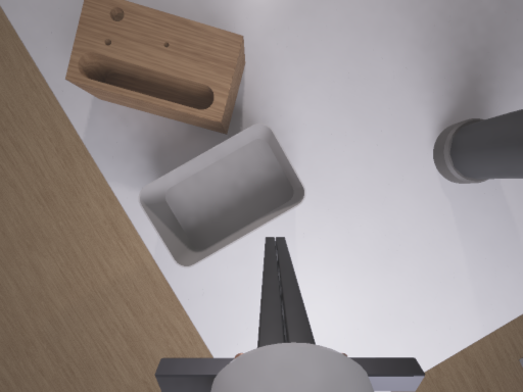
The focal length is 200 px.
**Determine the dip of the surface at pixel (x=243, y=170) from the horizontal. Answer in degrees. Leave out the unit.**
0

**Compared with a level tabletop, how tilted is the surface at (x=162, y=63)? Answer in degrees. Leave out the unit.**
0

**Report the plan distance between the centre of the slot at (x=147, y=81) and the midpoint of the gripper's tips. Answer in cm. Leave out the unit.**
21

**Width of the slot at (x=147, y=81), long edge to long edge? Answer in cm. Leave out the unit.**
3

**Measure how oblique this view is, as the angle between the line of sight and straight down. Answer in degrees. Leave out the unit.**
3

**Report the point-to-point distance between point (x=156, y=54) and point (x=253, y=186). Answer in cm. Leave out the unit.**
19

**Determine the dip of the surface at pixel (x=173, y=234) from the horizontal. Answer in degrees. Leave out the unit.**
90

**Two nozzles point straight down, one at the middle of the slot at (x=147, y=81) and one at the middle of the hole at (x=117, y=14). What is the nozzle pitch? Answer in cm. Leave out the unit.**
8

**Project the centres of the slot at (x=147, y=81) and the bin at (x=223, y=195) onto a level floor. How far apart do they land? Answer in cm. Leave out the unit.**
16

